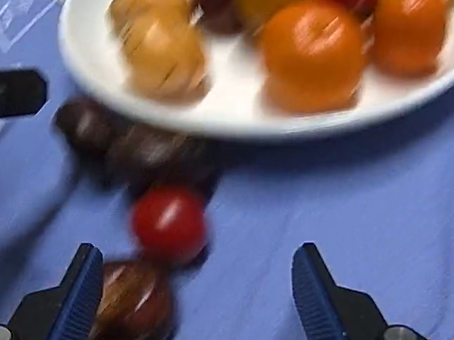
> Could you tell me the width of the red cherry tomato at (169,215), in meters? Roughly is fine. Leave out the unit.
0.03
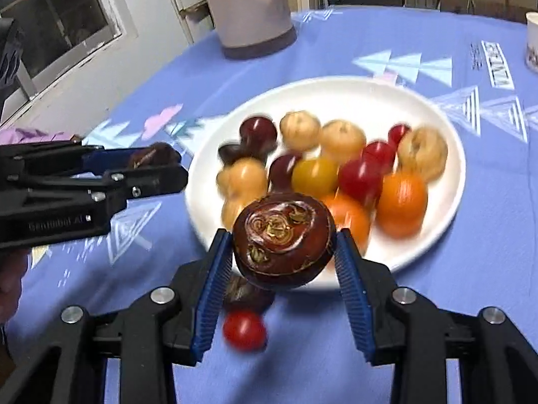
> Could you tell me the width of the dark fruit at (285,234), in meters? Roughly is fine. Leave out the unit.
0.04
